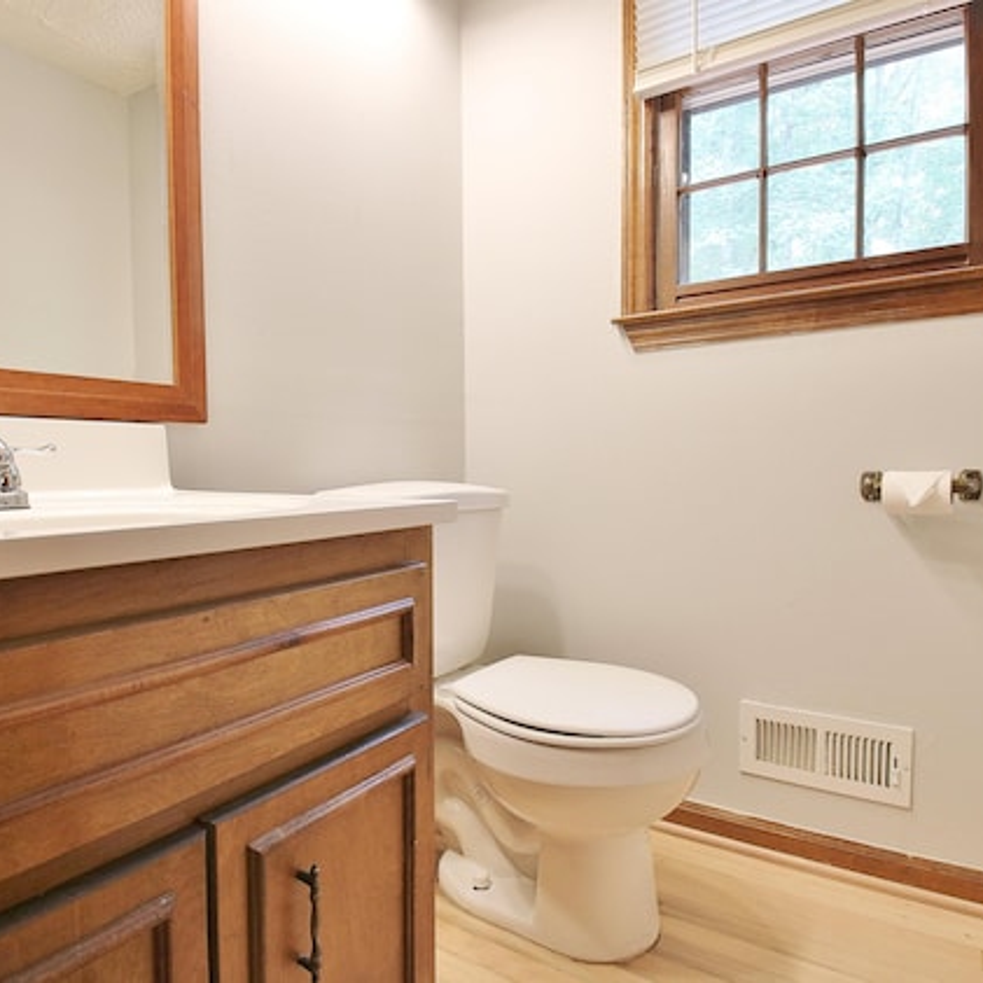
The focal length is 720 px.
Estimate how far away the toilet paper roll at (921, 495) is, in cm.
135.4
